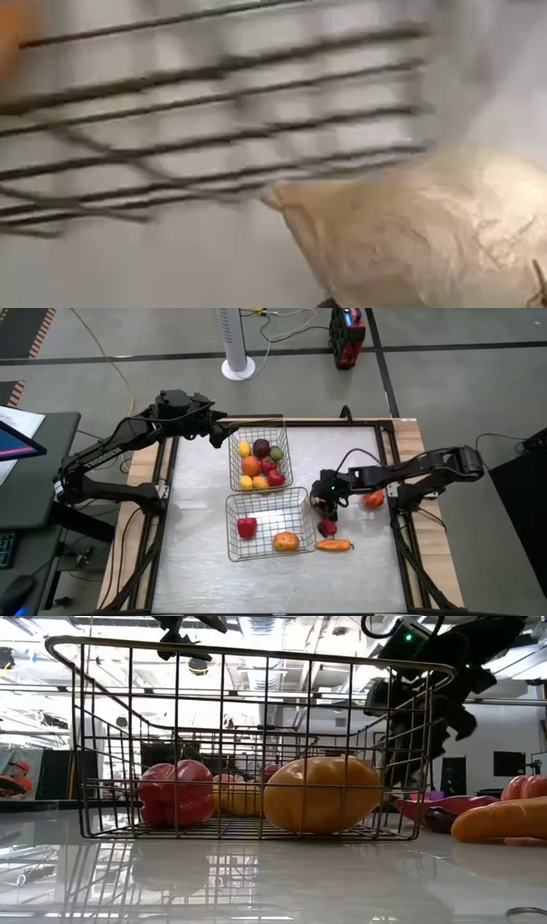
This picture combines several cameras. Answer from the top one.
the point at (225,169) further than 44 centimetres from cam
A. No B. Yes
Answer: A.
Estimate the camera's range to the pale garlic bulb seen at (438,280).
A. 14.1 centimetres B. 8.6 centimetres
Answer: B.
Give me the depth of the point at (430,105).
A. 9.6 centimetres B. 17.5 centimetres
Answer: B.
distance camera the point at (87,127)
A. 2.1 centimetres B. 4.4 centimetres C. 9.4 centimetres D. 19.9 centimetres
Answer: D.
Can you tell if the point at (174,44) is closer to the camera than the point at (498,276)?
A. No B. Yes
Answer: A.
From the point at (87,127), how far is the pale garlic bulb seen at (438,280)?
A. 14.0 centimetres B. 6.5 centimetres
Answer: A.
